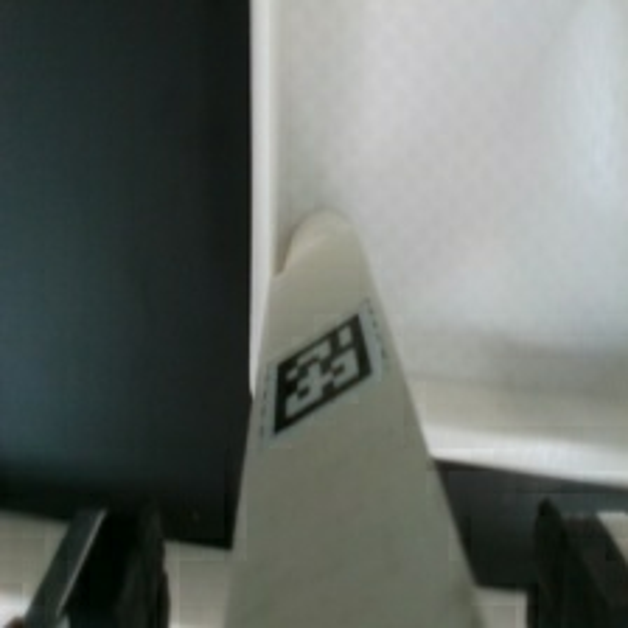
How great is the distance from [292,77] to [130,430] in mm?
105

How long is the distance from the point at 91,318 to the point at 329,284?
112 mm

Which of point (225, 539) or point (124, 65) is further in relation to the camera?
point (225, 539)

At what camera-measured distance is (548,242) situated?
0.561 feet

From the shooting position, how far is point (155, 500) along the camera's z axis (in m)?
0.189

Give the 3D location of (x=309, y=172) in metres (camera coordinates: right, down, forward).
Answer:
(-0.003, -0.029, 0.166)

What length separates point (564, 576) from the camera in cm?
7.5

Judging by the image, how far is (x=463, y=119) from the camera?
0.535 feet

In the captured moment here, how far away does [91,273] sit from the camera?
0.173 meters

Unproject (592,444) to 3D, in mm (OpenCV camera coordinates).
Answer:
(101, 28, 164)

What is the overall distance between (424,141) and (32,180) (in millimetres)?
147

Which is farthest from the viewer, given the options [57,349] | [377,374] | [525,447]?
[57,349]

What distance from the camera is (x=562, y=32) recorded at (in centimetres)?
15.8

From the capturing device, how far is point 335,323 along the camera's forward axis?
0.339ft

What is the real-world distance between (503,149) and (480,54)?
2.2cm

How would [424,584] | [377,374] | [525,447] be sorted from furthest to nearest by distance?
1. [525,447]
2. [377,374]
3. [424,584]

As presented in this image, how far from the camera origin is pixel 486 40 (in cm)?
15.8

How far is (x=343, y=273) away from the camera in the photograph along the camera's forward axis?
4.56 inches

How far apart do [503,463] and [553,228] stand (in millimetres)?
56

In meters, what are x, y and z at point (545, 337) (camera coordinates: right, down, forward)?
(0.091, 0.007, 0.178)

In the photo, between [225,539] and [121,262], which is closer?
[121,262]

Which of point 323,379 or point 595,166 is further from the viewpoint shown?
point 595,166

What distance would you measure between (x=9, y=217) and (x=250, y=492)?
0.483ft
